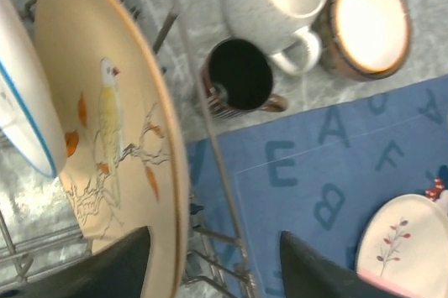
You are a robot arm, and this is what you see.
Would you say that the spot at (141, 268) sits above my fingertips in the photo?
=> No
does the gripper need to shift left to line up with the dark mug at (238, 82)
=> No
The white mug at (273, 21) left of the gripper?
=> No
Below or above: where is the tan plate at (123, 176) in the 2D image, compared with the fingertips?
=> Above
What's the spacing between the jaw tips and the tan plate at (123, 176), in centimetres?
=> 9.8 centimeters
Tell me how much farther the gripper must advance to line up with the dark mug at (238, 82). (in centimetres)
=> 22.5 centimeters
